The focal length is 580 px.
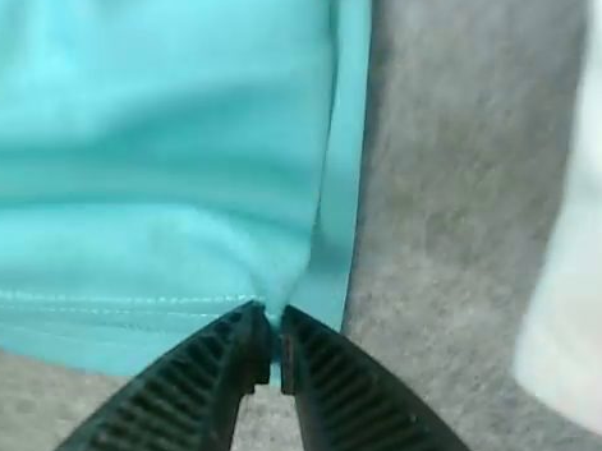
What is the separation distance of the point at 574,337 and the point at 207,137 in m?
0.09

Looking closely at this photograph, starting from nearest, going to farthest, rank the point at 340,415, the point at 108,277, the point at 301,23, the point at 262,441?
the point at 340,415 → the point at 301,23 → the point at 108,277 → the point at 262,441

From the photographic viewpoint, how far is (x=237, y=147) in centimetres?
13.7

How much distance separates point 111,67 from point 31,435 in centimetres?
11.5

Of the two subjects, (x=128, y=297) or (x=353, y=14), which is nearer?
(x=353, y=14)

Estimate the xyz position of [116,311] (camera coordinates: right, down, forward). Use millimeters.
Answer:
(-49, 23, 154)

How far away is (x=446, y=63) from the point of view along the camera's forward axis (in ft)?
0.43

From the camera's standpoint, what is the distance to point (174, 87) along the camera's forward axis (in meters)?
0.13

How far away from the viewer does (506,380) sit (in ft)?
0.53

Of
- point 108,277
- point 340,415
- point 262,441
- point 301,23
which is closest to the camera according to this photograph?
point 340,415

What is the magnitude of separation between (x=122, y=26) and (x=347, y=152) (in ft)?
0.18

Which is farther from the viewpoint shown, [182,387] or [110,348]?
[110,348]

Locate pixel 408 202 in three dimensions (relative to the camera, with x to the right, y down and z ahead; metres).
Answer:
(0.026, -0.006, 0.143)

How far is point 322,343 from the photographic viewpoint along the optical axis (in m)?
0.12

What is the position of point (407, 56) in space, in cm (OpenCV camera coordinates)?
(2.4, -3.7, 13.1)

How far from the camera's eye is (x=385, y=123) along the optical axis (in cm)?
13.6

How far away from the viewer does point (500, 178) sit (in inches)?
5.49

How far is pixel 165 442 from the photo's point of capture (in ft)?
0.29

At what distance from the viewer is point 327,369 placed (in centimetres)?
10.9

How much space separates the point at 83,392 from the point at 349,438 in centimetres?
10.5

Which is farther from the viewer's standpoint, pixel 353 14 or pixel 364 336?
pixel 364 336

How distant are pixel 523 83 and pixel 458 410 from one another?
0.302 feet

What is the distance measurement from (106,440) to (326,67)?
86mm
